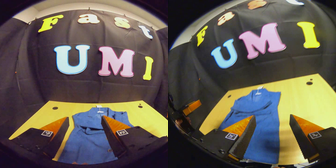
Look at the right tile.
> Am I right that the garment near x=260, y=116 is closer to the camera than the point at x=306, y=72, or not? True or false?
true
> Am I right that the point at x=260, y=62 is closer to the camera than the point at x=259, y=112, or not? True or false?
false
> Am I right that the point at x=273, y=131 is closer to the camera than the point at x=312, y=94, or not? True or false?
true
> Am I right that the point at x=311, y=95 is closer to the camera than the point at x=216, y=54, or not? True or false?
true
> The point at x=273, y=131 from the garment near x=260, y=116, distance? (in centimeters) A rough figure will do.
approximately 13 centimeters
